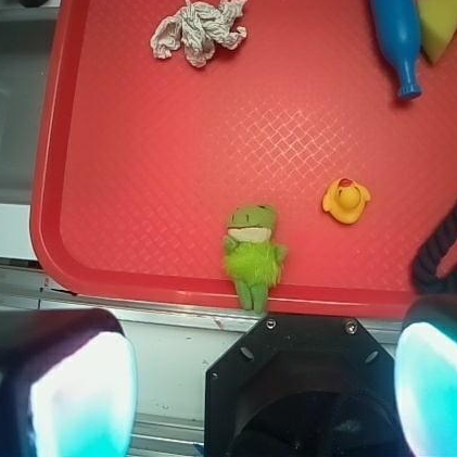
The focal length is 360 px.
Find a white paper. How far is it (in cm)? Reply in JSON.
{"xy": [198, 29], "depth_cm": 27.5}
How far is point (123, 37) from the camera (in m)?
0.306
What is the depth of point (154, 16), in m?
0.306
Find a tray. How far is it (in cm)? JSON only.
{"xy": [195, 153], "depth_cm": 29.3}
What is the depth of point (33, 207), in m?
0.282
